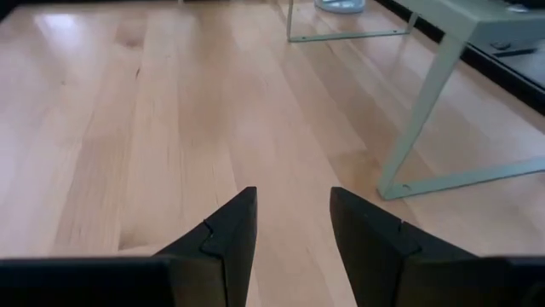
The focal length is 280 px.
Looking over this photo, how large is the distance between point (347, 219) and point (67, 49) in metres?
0.492

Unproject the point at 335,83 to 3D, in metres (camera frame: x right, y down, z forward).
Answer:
(0.085, -0.093, 0.370)

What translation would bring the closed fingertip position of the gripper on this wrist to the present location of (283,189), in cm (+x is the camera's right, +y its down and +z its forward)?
(0.0, 1.5, 13.7)

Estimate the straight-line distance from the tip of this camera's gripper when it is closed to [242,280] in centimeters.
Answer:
4.1

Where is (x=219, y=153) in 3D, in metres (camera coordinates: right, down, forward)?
(-0.051, 0.001, 0.274)

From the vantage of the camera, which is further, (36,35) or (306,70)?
(36,35)

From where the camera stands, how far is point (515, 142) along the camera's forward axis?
0.300 metres

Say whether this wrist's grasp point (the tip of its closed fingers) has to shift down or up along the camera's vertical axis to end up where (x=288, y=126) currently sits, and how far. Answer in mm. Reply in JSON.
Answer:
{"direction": "up", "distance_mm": 47}

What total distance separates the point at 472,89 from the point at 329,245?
0.320 metres

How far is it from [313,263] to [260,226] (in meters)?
0.050

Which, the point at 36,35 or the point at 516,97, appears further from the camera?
the point at 36,35

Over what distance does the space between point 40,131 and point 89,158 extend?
76 millimetres

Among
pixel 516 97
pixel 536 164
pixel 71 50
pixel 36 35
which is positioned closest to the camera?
pixel 536 164

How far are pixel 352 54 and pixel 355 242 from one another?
403 mm

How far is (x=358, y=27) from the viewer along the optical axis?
50.0 centimetres

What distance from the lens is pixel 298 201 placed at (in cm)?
23.8

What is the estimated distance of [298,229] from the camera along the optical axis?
220 millimetres

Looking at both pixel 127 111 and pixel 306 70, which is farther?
pixel 306 70

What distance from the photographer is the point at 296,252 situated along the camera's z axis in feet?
0.677

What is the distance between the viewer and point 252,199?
90 millimetres

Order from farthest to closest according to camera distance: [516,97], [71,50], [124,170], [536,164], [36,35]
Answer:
[36,35], [71,50], [516,97], [536,164], [124,170]

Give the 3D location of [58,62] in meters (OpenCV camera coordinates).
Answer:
(-0.297, -0.125, 0.382)

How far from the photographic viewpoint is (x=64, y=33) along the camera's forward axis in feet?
1.450

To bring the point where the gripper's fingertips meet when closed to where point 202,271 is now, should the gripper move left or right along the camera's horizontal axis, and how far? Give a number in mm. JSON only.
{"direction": "left", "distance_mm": 22}

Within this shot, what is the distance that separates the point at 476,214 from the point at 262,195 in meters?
0.185

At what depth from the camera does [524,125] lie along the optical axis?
1.055 ft

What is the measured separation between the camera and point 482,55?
0.404 metres
